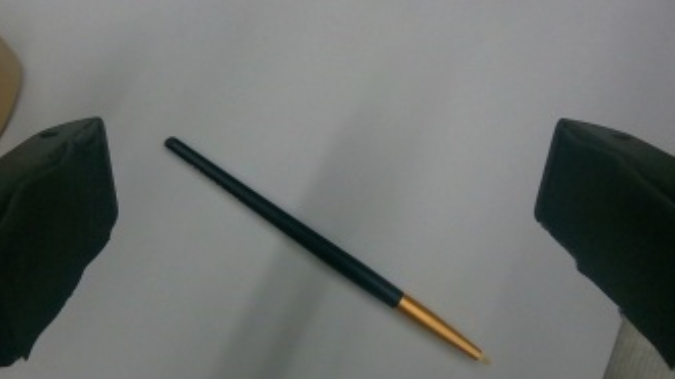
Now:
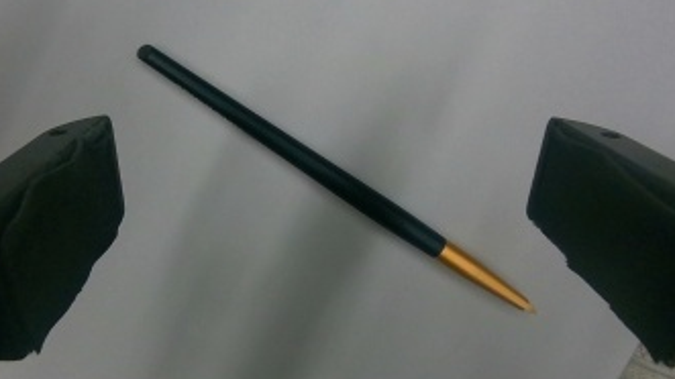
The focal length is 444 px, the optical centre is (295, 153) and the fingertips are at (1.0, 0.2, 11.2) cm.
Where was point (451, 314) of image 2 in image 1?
[414, 365]
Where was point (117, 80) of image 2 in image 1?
[148, 166]
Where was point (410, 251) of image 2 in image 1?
[374, 303]
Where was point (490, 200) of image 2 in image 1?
[452, 260]
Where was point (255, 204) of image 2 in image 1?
[245, 264]
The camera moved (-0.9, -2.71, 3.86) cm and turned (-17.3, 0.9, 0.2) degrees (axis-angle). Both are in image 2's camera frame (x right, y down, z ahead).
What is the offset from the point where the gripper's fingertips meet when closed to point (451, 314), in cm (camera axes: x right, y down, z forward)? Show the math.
Match in image 1: (414, 365)
Lens distortion: small
Corrected for the turn = (414, 365) rotated by (17.3, -0.9, -0.2) degrees = (397, 216)
Disparity in y = 216 − 314 = -98 px
Pixels from centre = 216 − 153 = 63 px
Depth = (focal length × move down − pixels from centre × move ahead) / disparity = (444 × (-2.71) − 63 × 3.86) / (-98) = (-1203.24 − 243.18) / (-98) = -1446.42 / (-98) = 14.8 cm
Right of the camera = (x − centre x) × depth / focal length = (451 − 295) × 14.8 / 444 = 5.2 cm
Down from the camera = (y − centre y) × depth / focal length = (314 − 153) × 14.8 / 444 = 5.4 cm
From the fingertips = (right, down, depth) − fingertips = (5.2, 5.4, 14.8) − (1.0, 0.2, 11.2) = (4.2, 5.2, 3.6) cm
Would closing now pinch that exact spot? no
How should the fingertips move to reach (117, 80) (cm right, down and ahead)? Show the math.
Match in image 1: (148, 166)
Lens distortion: small
Corrected for the turn = (148, 166) rotated by (17.3, -0.9, -0.2) degrees = (134, 29)
Disparity in y = 29 − 80 = -51 px
Pixels from centre = 29 − 153 = -124 px
Depth = (focal length × move down − pixels from centre × move ahead) / disparity = (444 × (-2.71) − (-124) × 3.86) / (-51) = (-1203.24 − (-478.64)) / (-51) = -724.6 / (-51) = 14.2 cm
Right of the camera = (x − centre x) × depth / focal length = (117 − 295) × 14.2 / 444 = -5.7 cm
Down from the camera = (y − centre y) × depth / focal length = (80 − 153) × 14.2 / 444 = -2.3 cm
From the fingertips = (right, down, depth) − fingertips = (-5.7, -2.3, 14.2) − (1.0, 0.2, 11.2) = (-6.7, -2.5, 3.0) cm
Would closing now pinch that exact spot? no
